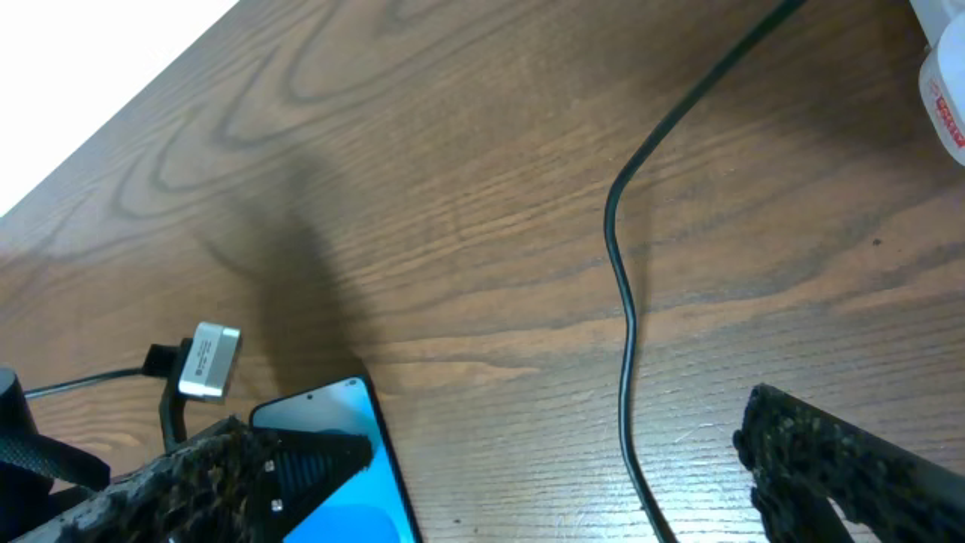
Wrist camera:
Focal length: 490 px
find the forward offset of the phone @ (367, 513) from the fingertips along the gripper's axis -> 154 mm
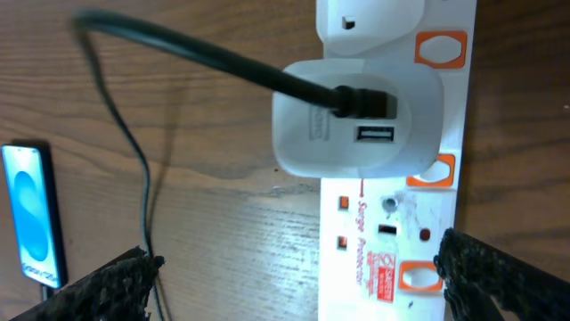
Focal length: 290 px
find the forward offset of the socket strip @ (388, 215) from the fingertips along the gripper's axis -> 50 mm
